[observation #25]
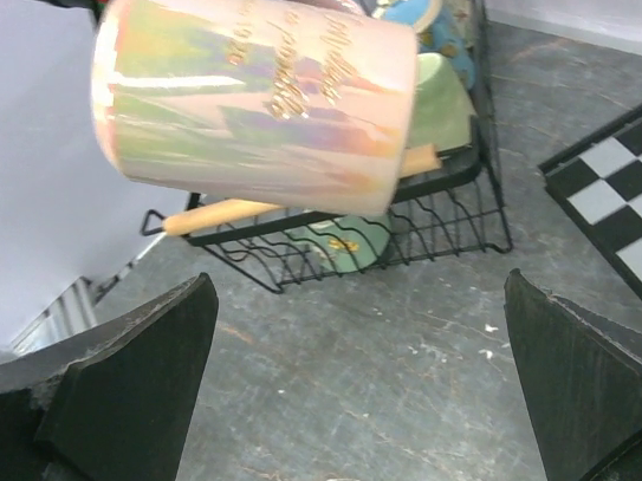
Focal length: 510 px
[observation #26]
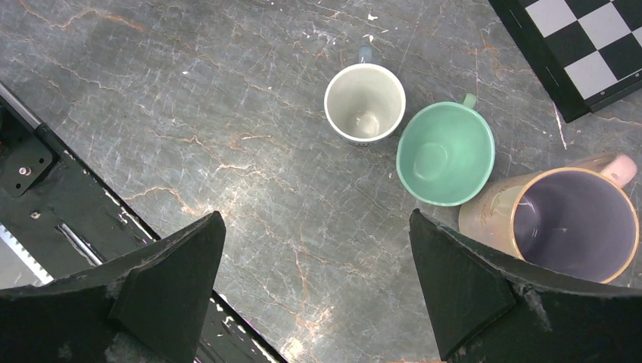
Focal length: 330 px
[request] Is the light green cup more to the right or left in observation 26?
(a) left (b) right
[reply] b
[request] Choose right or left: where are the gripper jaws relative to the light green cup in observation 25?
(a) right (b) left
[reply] b
